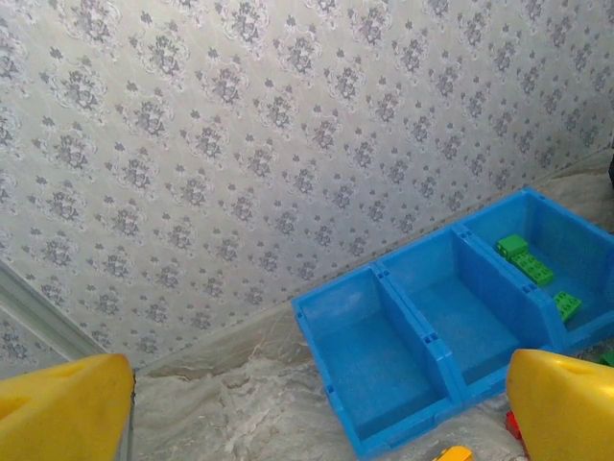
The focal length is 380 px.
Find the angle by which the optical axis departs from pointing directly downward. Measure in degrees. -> 52°
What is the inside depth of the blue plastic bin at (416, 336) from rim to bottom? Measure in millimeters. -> 110 mm
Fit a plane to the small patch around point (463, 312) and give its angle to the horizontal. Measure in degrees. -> 2°
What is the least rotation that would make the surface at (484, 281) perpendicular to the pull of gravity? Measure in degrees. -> 88°
